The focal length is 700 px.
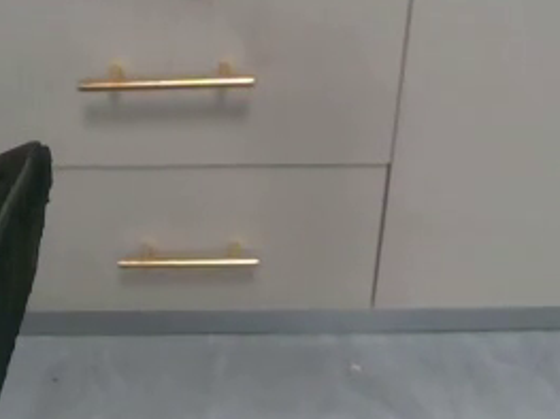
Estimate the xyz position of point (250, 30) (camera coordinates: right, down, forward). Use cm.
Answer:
(-2.5, -14.7, 56.7)

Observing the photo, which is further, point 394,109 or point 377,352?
point 377,352

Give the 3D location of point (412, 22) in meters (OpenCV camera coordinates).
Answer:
(0.108, -0.154, 0.569)

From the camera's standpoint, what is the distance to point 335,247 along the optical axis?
2.438 ft

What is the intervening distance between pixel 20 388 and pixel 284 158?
455 millimetres

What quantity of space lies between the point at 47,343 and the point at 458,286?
1.684 feet

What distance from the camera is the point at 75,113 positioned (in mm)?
619

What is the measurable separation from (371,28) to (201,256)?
0.308 meters

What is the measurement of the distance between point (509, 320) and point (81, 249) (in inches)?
21.59

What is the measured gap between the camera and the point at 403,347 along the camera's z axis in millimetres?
896

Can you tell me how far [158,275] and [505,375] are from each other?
44.3 cm

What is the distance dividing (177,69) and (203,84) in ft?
0.085

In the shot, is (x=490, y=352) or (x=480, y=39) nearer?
(x=480, y=39)

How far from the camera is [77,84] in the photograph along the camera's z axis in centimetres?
59.8

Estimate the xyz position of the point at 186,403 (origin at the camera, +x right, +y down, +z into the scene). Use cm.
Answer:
(-11.2, 22.9, 83.0)

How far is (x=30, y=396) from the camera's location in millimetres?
835

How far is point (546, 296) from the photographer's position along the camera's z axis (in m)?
0.813

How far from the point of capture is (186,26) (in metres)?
0.564

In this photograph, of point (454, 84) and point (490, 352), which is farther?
point (490, 352)

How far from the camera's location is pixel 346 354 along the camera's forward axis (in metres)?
0.884

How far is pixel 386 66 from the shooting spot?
59.5 centimetres
